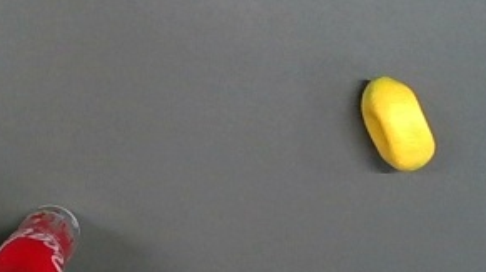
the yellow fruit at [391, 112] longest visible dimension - 3.4 inches
